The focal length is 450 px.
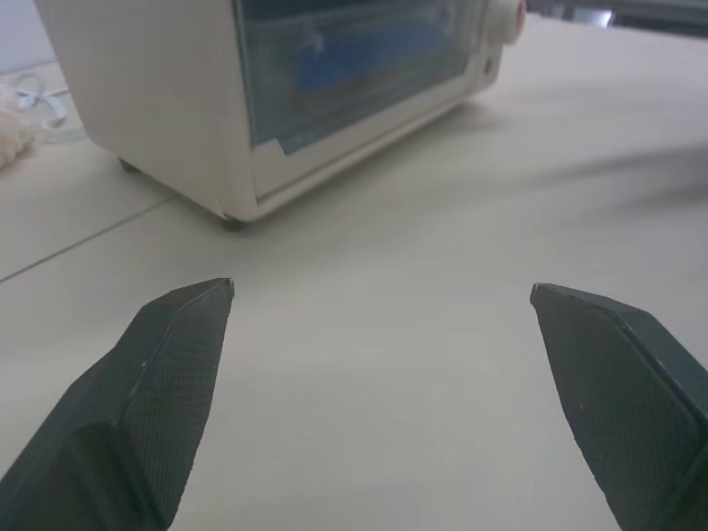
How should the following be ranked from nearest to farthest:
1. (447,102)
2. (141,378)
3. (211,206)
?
(141,378) → (211,206) → (447,102)

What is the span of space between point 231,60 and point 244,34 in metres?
0.013

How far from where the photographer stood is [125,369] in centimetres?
6.2

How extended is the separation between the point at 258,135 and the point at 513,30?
256 mm

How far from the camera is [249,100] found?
215 mm

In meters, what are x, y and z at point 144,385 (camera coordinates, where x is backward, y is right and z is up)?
(-0.061, -0.029, -0.017)

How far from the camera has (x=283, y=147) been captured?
0.245 metres

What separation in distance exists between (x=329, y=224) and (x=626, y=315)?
0.215 metres

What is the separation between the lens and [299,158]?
25.8 cm

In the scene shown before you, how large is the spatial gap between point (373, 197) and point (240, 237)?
3.63 inches

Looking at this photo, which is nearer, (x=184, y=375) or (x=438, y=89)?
(x=184, y=375)

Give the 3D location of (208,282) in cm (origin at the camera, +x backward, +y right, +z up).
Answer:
(-9.5, -3.1, -0.4)

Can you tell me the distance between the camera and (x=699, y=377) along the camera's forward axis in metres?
0.062

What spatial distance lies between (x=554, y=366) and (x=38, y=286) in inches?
10.43

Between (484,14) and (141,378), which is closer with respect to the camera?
(141,378)

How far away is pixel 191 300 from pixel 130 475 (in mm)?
29

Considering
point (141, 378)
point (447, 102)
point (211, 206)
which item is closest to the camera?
point (141, 378)

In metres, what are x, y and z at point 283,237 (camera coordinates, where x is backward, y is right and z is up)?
(-0.268, -0.043, 0.017)

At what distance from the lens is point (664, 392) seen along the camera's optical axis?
62 mm

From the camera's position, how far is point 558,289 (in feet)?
0.314

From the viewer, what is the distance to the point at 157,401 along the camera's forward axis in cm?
6.4

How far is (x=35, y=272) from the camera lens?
0.253 m

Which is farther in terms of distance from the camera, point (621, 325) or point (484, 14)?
point (484, 14)
